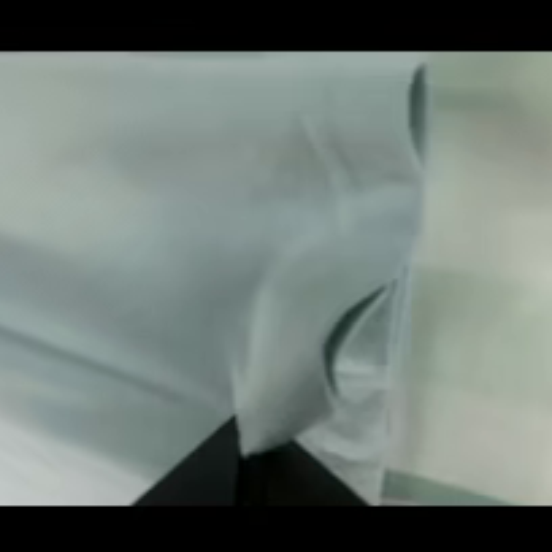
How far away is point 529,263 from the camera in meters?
0.167

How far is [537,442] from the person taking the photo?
198mm

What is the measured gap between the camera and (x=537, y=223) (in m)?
0.160

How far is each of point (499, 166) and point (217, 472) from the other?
0.101 meters

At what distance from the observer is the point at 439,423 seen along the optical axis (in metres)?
0.207

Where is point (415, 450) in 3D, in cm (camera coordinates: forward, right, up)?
(21.8, 4.9, -6.1)

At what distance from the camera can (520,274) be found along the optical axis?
170 mm

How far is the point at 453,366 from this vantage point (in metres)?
0.193

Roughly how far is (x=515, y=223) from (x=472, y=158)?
0.020 meters

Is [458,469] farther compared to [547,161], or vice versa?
[458,469]

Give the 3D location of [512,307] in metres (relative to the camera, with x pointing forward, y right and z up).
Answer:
(0.175, 0.065, -0.009)

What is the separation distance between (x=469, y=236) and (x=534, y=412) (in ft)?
0.204

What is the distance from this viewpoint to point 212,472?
0.144 meters

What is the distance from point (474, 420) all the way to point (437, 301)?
46mm

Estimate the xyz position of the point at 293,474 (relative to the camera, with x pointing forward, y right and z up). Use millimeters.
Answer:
(144, 4, -47)

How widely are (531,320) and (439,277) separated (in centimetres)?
2.7

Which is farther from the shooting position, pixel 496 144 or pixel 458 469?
pixel 458 469

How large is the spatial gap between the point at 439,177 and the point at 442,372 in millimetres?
64

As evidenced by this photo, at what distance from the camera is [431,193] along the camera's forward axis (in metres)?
0.169

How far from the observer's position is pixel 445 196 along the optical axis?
0.547 ft
